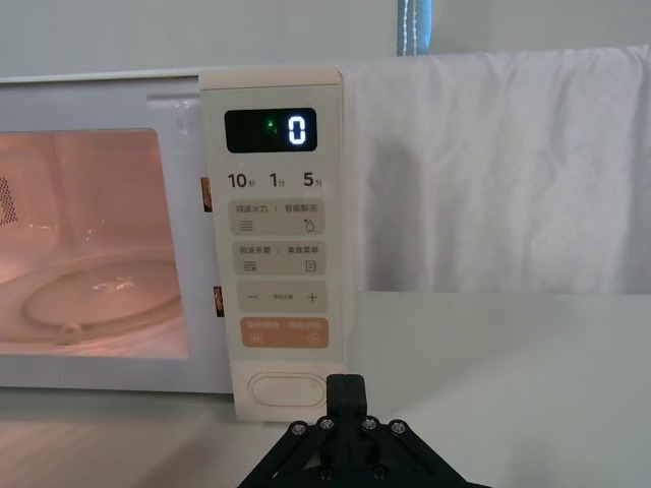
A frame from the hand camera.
Measured from the camera, the surface at (625, 450) is 27.7 cm away.
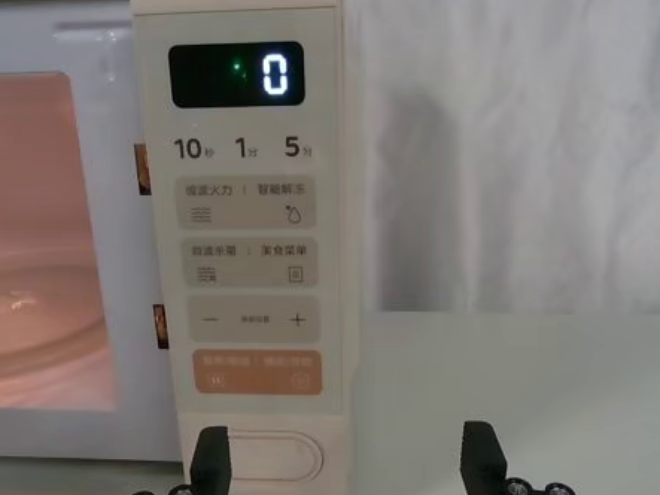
Measured from the camera, the display at (236, 75) is 22.8 cm away.
